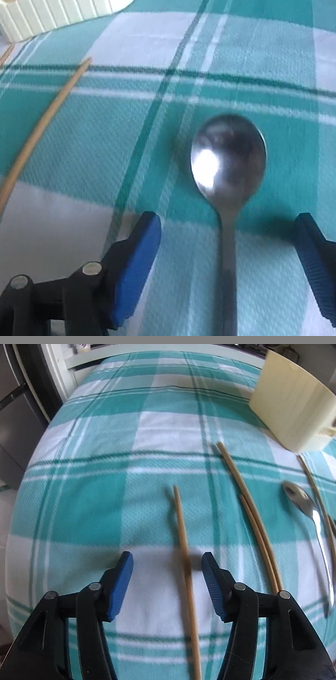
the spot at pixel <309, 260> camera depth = 8.9 centimeters
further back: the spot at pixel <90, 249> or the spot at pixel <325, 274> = The spot at pixel <90, 249>
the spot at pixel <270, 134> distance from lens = 13.9 centimeters
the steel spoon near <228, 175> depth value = 12.1 centimeters
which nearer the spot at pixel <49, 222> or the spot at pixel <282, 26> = The spot at pixel <49, 222>
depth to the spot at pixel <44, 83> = 19.2 centimeters
